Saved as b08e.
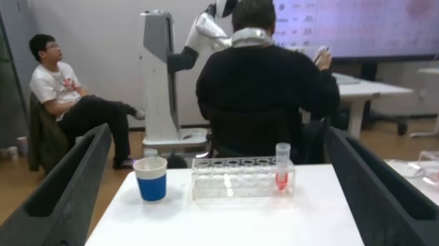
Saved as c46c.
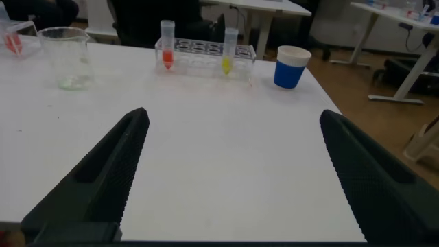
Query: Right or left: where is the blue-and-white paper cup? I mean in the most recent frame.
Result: Right.
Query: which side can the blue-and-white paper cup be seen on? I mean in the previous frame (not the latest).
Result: Left.
